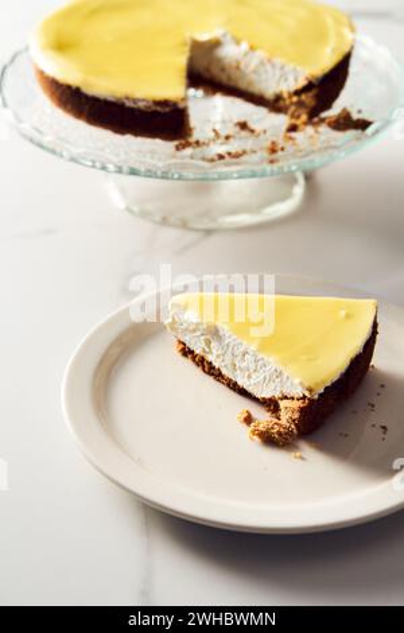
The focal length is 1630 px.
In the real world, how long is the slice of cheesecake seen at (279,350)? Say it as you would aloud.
One hundred sixteen millimetres
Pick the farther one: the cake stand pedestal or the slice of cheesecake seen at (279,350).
The cake stand pedestal
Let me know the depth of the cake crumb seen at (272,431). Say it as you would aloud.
Nine hundred one millimetres
